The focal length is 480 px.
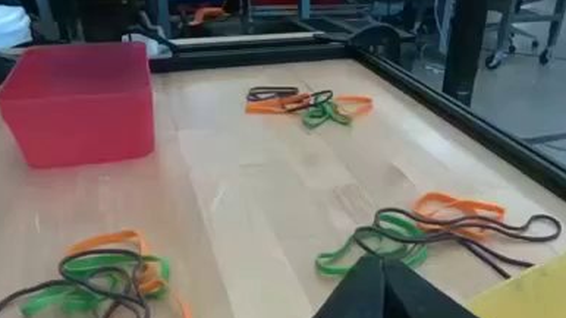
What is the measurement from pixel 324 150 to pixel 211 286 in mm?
218

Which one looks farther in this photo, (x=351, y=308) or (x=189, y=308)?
(x=189, y=308)

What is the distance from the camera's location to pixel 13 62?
0.673 m

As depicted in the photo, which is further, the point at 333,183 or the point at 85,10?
the point at 85,10

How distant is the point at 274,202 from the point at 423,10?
4.396 meters

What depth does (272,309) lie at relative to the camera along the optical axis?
0.952 ft

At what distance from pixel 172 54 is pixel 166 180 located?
1.126 feet

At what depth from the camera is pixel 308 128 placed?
1.767 ft

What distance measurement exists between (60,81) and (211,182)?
0.888 ft

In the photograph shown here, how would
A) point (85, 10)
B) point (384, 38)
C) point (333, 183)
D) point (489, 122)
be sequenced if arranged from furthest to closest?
point (384, 38) → point (85, 10) → point (489, 122) → point (333, 183)

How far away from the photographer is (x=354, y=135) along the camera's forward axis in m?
0.521

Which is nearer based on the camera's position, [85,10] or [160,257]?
[160,257]

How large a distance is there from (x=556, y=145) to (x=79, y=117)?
104.99 inches

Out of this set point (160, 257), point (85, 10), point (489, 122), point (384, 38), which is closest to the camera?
point (160, 257)

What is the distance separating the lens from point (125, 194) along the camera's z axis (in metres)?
0.415

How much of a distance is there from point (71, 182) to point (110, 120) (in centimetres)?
6.4

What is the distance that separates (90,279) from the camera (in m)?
0.314

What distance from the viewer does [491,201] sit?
395 mm

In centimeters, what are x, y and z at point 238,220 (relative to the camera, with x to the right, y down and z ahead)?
(-3.4, 4.9, 37.9)

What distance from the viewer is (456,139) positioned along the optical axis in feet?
1.663

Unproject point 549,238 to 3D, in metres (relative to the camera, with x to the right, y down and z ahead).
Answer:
(0.206, 0.061, 0.345)

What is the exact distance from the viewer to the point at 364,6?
440.9 centimetres

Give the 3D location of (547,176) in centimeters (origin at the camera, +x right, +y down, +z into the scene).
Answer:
(24.3, 1.6, 41.5)
